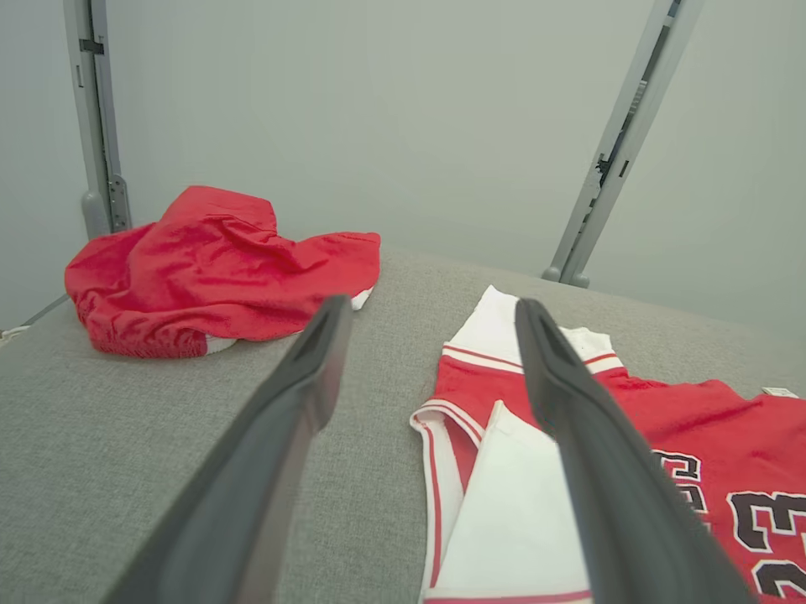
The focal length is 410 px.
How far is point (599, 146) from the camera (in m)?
0.819
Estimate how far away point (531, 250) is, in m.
0.928
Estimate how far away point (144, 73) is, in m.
0.774
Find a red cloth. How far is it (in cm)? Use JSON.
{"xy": [183, 279], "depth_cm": 31.3}
